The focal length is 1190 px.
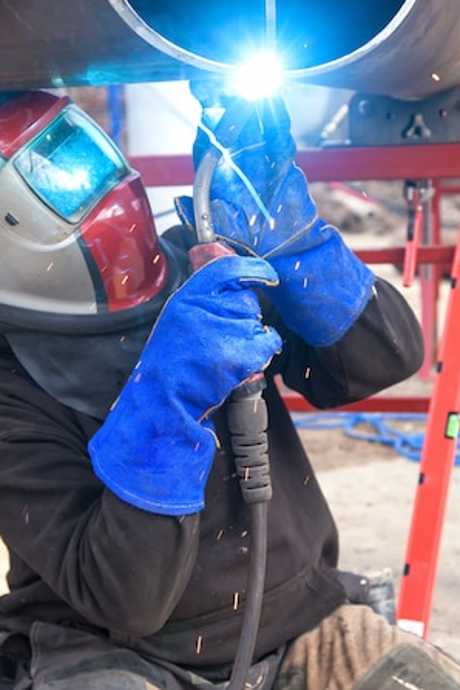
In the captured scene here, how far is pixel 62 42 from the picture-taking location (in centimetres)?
161

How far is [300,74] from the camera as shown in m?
1.65

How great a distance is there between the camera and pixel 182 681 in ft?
6.27

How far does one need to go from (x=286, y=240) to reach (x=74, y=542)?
545 millimetres

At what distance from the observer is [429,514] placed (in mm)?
2612

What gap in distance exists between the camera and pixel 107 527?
1.65m

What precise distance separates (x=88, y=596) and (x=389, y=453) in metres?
3.01

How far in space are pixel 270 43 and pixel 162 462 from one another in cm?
57

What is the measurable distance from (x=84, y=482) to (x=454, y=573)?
180 centimetres

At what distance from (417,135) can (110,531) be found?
1354 mm

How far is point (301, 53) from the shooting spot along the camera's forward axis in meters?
1.76

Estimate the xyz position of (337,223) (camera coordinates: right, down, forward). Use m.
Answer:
(1.19, -1.35, 13.26)

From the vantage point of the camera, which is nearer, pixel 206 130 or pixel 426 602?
pixel 206 130

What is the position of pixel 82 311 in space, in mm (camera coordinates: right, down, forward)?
(-229, -53, 1850)

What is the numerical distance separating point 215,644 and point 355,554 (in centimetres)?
163

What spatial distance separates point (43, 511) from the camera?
1756 millimetres

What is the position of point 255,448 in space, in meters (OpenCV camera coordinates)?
(0.03, 0.14, 1.58)

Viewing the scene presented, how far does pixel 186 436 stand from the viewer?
1618 millimetres

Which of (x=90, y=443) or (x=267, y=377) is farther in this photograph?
(x=267, y=377)

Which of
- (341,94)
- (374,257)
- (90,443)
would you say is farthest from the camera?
(341,94)

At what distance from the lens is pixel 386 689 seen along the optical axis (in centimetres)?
190

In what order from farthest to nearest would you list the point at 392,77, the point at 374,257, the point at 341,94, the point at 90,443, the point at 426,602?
the point at 341,94 > the point at 374,257 > the point at 426,602 > the point at 392,77 > the point at 90,443

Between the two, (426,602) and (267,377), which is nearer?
(267,377)
